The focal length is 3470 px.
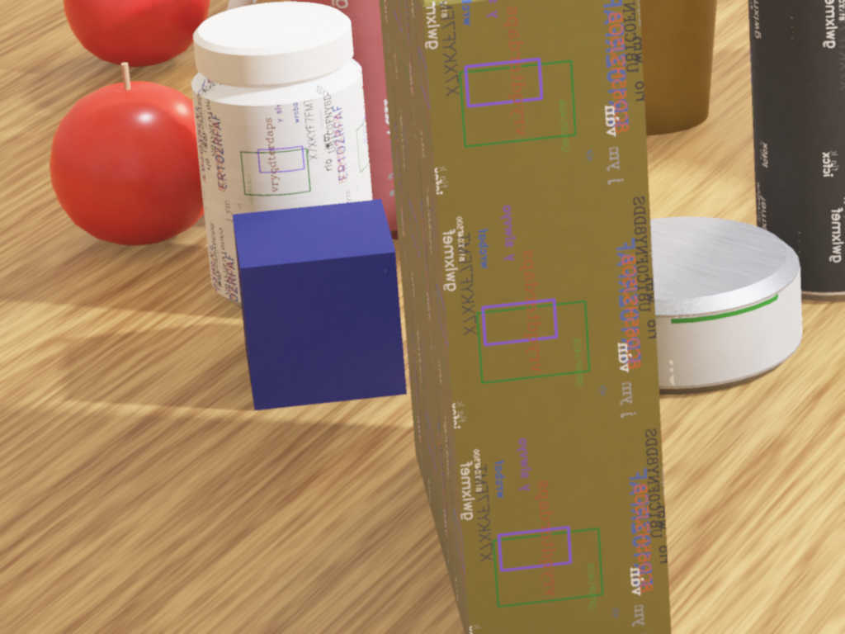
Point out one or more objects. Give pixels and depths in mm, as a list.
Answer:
- jar [275,119]: 1234 mm

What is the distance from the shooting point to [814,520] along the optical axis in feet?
3.55

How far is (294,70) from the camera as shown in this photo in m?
1.23

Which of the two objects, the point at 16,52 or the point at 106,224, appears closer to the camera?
the point at 106,224

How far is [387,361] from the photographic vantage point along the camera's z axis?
3.901 ft

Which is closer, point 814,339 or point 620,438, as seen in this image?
point 620,438

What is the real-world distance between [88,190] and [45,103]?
20.7 cm

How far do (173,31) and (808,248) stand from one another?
39.7 cm

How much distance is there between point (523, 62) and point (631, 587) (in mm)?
164

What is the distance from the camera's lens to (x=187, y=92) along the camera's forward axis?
4.968 feet

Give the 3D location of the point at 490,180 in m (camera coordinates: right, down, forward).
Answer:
(0.019, -0.038, 0.956)

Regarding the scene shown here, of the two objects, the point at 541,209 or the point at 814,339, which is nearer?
the point at 541,209

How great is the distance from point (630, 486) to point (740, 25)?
1.914 feet

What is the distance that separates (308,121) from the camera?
1237mm

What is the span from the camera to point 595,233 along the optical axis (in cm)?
96.6

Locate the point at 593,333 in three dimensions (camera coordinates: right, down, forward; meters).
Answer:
(0.048, 0.005, 0.977)

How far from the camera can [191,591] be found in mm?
1067

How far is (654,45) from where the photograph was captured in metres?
1.40
